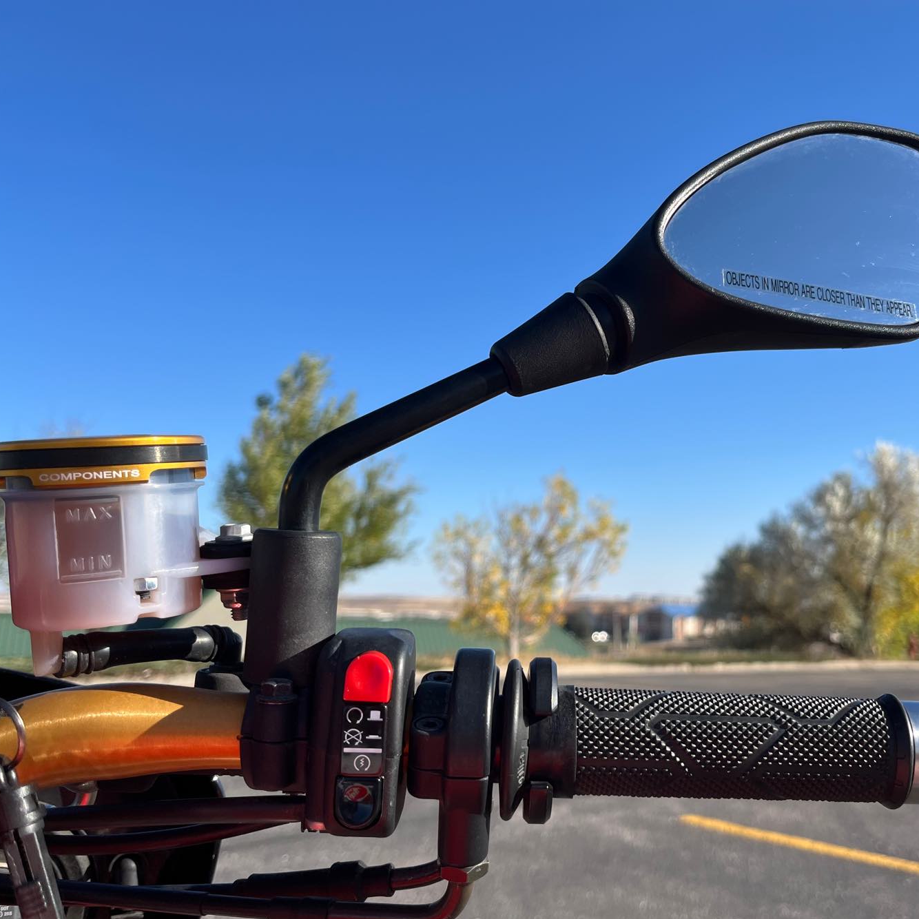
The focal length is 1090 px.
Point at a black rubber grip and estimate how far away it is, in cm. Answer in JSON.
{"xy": [740, 745], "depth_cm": 36.4}
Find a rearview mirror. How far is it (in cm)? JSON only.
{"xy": [773, 257], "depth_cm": 36.9}
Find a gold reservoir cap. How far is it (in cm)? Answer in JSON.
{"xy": [96, 461], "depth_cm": 33.5}
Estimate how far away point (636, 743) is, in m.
0.360
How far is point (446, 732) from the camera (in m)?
0.318
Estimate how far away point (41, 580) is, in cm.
33.5
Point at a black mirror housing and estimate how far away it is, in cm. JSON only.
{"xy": [698, 308], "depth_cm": 34.4}
